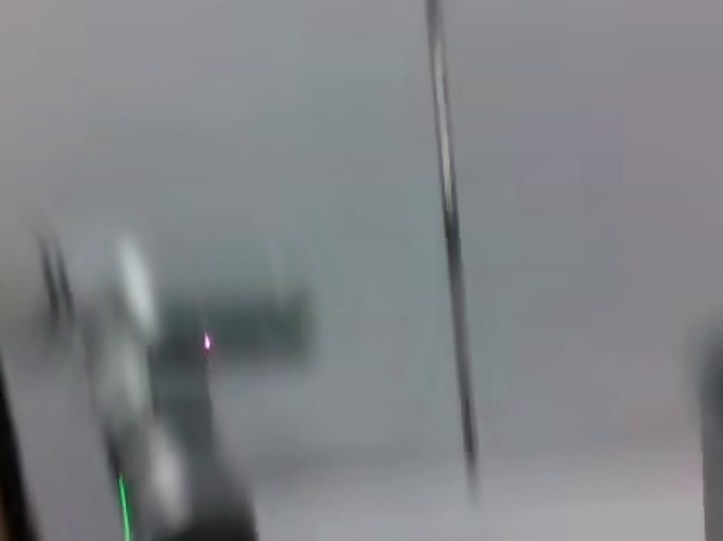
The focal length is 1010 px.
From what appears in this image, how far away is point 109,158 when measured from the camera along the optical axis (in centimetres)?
79.4

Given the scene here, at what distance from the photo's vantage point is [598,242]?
0.810m

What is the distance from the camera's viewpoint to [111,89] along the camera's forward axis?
77.1cm

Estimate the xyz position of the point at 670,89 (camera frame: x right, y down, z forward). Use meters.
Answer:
(0.224, -0.132, 0.758)

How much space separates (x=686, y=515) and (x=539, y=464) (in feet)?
0.347

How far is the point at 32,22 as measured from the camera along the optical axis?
2.462ft

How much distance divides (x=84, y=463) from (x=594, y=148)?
518mm

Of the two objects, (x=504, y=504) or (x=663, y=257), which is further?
(x=663, y=257)

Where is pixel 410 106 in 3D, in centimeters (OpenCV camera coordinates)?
(3.7, -12.4, 76.9)

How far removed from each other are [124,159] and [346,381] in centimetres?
26.2

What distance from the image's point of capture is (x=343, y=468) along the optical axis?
29.85 inches

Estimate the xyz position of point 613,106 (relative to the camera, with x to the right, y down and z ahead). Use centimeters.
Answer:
(18.6, -12.2, 76.4)

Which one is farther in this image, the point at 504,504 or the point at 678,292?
the point at 678,292

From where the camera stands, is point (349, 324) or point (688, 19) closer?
point (688, 19)

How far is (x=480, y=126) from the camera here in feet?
2.539

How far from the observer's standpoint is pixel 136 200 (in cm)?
80.8

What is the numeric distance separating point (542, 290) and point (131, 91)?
1.185 feet

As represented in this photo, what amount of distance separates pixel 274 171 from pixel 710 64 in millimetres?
330

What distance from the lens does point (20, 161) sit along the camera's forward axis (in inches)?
31.30

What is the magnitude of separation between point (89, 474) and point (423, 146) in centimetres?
42.6

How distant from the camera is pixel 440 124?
2.543ft
